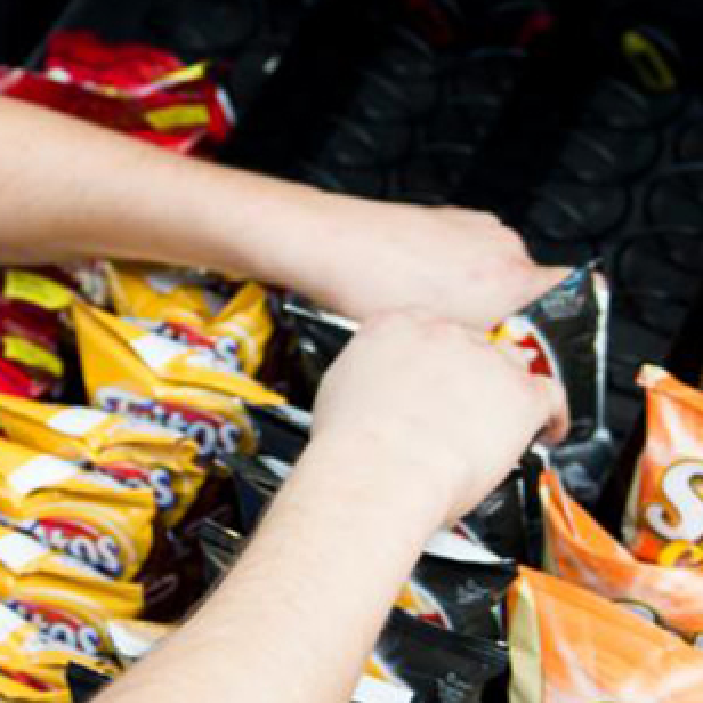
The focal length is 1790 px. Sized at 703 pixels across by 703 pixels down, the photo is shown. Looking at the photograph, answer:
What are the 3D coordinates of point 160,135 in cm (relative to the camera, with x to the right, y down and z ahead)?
(-16, -18, 148)

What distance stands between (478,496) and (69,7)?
2.73ft

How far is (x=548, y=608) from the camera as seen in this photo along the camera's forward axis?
1.02 metres

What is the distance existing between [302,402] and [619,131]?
494 millimetres

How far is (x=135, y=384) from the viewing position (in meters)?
1.28

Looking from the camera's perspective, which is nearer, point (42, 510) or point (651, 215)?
point (42, 510)

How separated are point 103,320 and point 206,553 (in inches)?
10.8

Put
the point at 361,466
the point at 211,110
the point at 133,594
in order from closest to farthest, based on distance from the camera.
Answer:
1. the point at 361,466
2. the point at 133,594
3. the point at 211,110

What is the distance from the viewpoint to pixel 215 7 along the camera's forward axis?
5.80 ft

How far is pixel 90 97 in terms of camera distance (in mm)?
1479

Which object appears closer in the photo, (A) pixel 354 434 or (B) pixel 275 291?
(A) pixel 354 434

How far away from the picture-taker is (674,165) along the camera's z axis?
1.58 metres

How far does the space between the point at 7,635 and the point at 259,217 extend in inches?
13.2

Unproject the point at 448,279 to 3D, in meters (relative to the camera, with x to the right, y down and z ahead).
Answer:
(0.06, -0.05, 1.21)

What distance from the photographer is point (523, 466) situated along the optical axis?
1.15 m

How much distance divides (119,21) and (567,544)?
2.84 ft

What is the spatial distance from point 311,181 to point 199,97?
0.13 metres

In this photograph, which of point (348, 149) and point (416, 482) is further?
point (348, 149)

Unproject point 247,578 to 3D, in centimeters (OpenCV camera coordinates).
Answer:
(-5, 11, 89)

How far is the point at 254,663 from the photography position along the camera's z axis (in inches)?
33.2

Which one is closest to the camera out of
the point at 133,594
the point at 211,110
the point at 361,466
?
the point at 361,466

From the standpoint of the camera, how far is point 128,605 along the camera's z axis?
1.17 metres

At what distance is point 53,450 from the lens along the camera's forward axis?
1250mm
